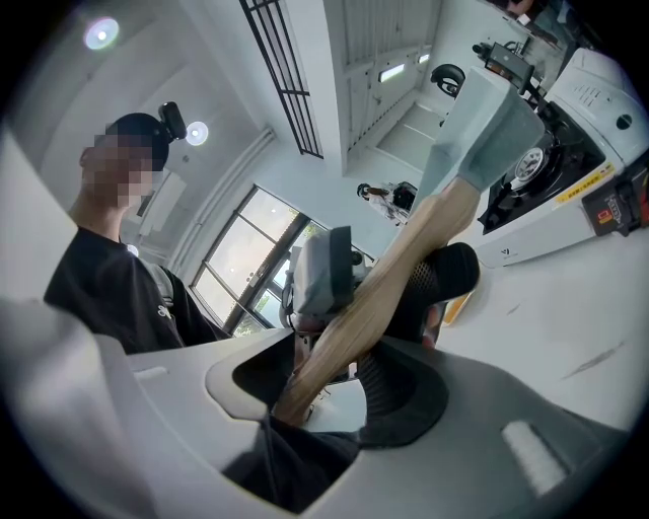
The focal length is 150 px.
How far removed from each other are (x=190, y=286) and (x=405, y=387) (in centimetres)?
522.0

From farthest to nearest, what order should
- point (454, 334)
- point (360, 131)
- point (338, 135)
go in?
point (360, 131) > point (338, 135) > point (454, 334)

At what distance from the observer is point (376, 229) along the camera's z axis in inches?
113.07

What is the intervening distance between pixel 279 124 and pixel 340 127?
1750 millimetres

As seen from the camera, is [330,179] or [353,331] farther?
[330,179]

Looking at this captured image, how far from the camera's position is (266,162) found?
344.5cm

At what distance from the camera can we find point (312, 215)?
3.12 meters

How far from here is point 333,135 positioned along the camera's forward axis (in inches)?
84.00

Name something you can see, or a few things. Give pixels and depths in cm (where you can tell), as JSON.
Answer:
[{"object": "handle", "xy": [385, 284], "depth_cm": 7.9}, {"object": "stove", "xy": [578, 152]}]

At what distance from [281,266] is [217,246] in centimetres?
195.6

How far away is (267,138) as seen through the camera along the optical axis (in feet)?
10.43

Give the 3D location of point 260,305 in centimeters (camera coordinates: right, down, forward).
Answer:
(-147.6, 109.1, 318.4)

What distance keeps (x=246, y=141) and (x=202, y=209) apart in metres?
2.01

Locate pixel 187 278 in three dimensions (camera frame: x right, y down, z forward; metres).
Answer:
(-3.819, 0.588, 3.338)

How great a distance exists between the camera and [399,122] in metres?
3.13

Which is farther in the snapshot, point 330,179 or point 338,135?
point 330,179

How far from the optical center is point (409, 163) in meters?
2.93

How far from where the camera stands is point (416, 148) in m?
2.97
